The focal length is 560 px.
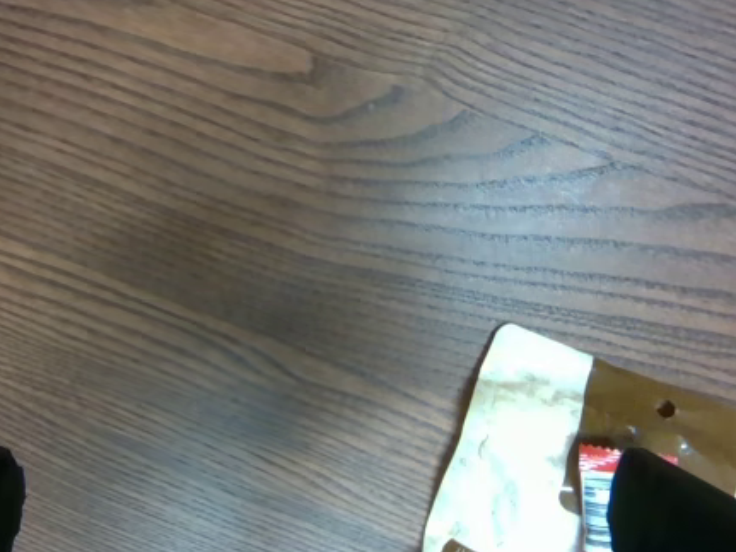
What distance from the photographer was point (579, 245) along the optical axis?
0.807 ft

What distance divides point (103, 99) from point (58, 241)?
0.067 m

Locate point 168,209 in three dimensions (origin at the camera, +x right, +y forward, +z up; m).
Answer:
(-0.090, 0.240, 0.030)

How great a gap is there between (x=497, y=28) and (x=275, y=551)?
25.5cm

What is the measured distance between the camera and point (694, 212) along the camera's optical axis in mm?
245

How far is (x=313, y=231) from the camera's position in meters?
0.243

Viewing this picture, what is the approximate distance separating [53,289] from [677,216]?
10.88 inches

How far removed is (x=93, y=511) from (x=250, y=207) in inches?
6.67

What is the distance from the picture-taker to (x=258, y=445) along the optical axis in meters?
0.255

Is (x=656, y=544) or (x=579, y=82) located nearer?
(x=656, y=544)

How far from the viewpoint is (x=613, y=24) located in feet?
0.773

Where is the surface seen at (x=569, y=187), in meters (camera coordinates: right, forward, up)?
(0.084, 0.243, 0.037)

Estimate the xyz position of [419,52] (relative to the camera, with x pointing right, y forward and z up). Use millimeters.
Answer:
(21, 235, 93)

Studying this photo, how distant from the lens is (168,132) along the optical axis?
0.236 m

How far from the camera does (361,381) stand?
0.826ft

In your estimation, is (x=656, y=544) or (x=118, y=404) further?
(x=118, y=404)

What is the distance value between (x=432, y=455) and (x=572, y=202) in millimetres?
127

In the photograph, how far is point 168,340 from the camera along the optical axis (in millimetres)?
248

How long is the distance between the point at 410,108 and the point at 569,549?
0.677 ft

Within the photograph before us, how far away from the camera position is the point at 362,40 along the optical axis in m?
0.234

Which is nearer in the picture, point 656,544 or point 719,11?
point 656,544
